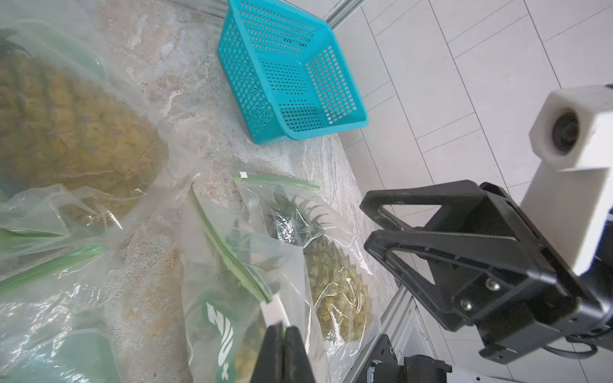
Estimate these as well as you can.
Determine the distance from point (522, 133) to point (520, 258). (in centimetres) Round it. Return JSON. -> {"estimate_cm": 56}
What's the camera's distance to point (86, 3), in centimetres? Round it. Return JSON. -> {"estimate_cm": 31}
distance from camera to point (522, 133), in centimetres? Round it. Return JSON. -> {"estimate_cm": 57}
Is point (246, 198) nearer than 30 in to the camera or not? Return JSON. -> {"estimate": true}
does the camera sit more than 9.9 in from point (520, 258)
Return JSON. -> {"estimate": false}
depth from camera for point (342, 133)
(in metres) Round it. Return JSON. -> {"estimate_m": 0.78}
